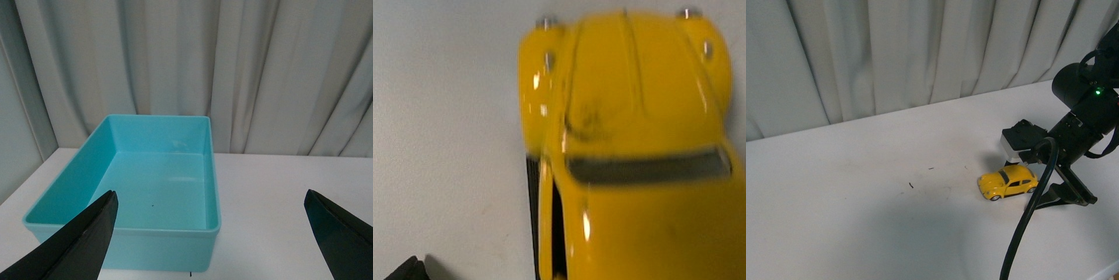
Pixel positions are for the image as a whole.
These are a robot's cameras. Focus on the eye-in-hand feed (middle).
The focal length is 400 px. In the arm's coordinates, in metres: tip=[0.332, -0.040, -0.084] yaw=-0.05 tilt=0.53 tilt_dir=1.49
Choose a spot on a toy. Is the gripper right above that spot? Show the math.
Toy: at (641, 221)
Going straight down, the gripper lands at: (564, 264)
Offset right in the image ≈ 0.010 m
Offset up in the image ≈ 0.016 m
Image right, in the arm's axes = (cos(yaw), sin(yaw)) = (cos(-0.05), sin(-0.05)) = (0.999, -0.050)
Image up, in the arm's axes = (-sin(yaw), cos(yaw)) = (0.050, 0.999)
Move = offset right × image right + offset up × image up = 0.010 × (0.999, -0.050) + 0.016 × (0.050, 0.999) = (0.011, 0.015) m
Goal = tip + move = (0.332, -0.040) + (0.011, 0.015) = (0.343, -0.025) m
Length of the move = √(0.011² + 0.015²) = 0.019 m
Lined up (within 0.02 m)? 0.019 < 0.02, so yes
